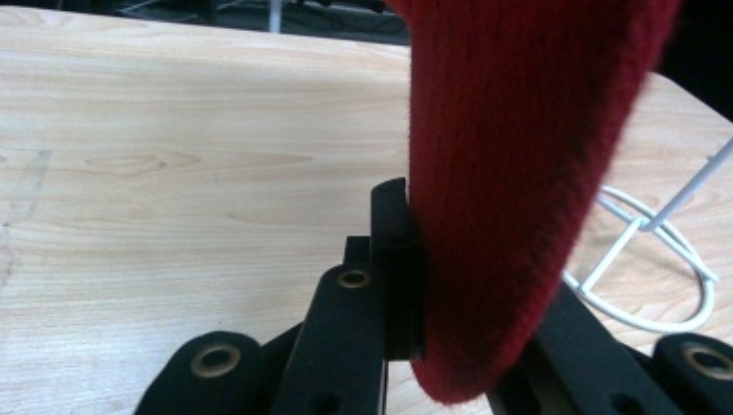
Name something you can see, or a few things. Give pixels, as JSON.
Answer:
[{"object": "red cloth", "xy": [528, 162]}]

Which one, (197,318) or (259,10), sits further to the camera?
(259,10)

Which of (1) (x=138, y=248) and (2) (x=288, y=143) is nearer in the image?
(1) (x=138, y=248)

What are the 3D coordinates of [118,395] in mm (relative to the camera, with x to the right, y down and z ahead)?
(-96, 73, 164)

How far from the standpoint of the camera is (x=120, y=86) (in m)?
0.298

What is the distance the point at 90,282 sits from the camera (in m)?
0.193

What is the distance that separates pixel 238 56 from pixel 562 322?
1.190ft

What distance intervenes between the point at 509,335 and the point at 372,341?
21mm

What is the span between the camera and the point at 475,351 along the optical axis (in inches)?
2.72

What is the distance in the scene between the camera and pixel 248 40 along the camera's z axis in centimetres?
38.6

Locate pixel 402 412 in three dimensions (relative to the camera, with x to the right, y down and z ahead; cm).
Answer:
(1.6, 9.0, 18.2)

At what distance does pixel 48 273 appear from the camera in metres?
0.192

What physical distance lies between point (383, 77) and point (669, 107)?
0.387 metres

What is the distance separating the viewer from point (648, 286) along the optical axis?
0.890 feet

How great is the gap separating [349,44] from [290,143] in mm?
185

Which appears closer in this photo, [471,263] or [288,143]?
[471,263]

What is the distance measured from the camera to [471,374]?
0.237 ft

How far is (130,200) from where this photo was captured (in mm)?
230
